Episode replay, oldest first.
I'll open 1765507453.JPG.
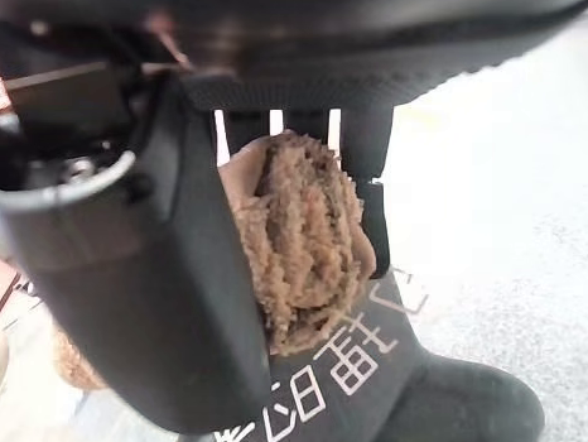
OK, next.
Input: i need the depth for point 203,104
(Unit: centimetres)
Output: 7.4 centimetres
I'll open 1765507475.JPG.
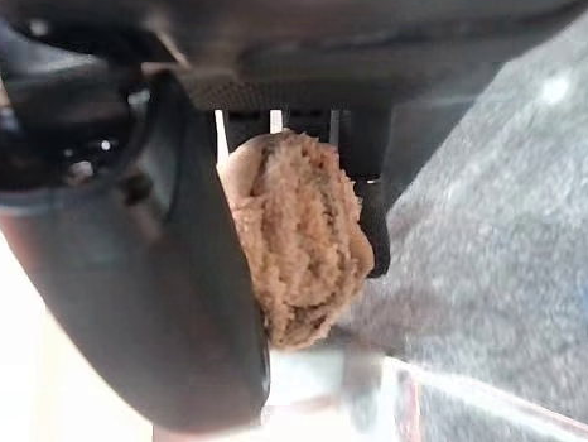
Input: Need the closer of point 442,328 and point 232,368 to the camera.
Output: point 232,368
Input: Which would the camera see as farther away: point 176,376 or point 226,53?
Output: point 176,376
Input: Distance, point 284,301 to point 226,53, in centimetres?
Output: 5.2 centimetres
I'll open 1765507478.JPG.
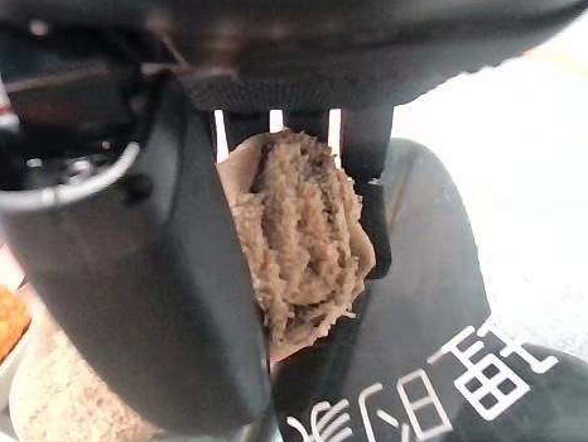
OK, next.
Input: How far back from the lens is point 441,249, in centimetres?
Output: 15.6 centimetres
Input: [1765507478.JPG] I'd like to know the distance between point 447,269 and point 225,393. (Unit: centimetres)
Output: 9.9 centimetres
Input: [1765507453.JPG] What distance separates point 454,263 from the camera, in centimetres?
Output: 60.5 centimetres
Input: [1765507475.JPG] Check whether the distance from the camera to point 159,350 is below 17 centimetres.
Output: yep
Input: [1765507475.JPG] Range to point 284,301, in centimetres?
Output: 8.4 centimetres
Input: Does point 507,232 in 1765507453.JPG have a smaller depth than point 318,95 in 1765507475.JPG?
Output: nope
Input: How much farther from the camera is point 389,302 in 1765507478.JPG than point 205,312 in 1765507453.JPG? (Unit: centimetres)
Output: 7.5 centimetres
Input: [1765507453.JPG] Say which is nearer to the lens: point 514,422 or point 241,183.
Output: point 241,183
